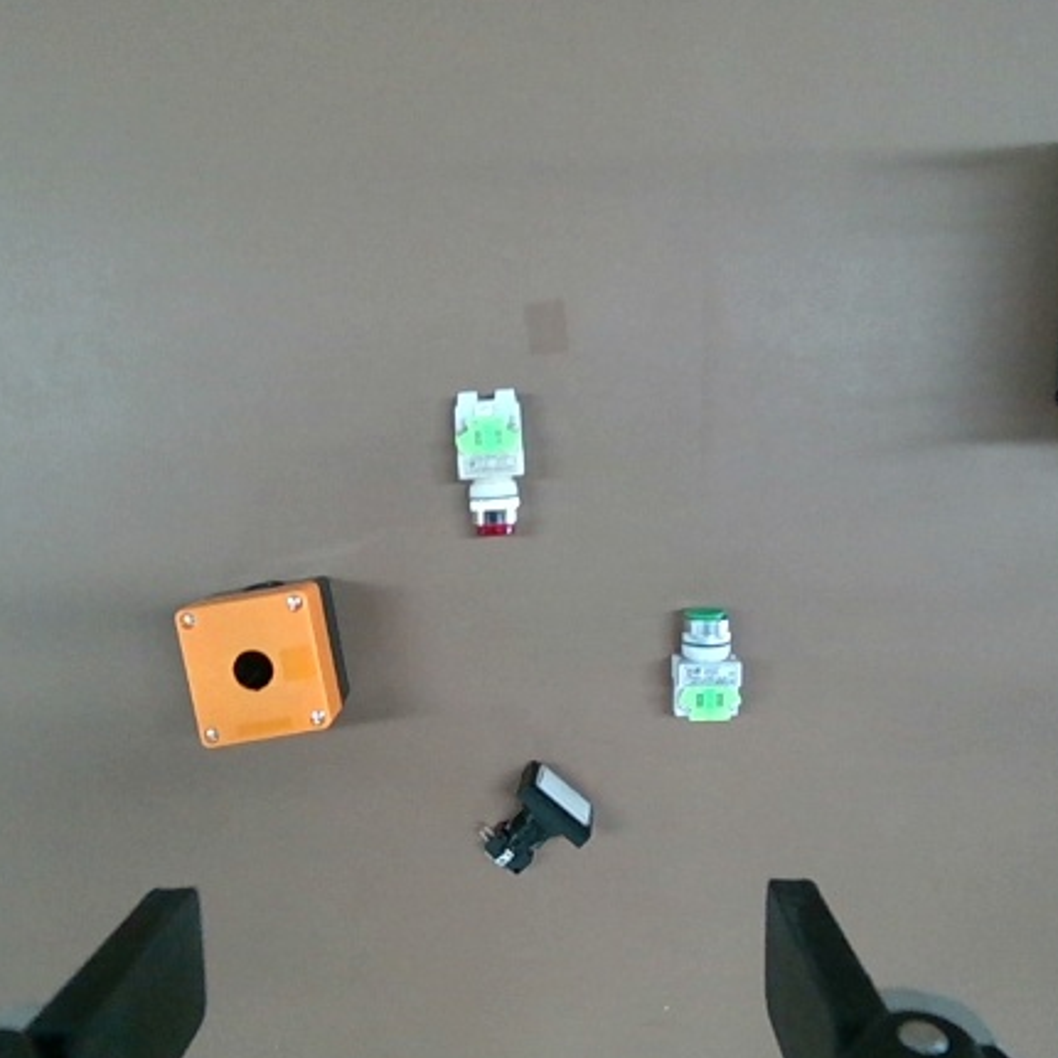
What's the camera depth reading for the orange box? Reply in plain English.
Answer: Somewhere near 51.1 cm.
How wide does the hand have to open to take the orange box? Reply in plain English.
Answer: Maybe 8.1 cm.
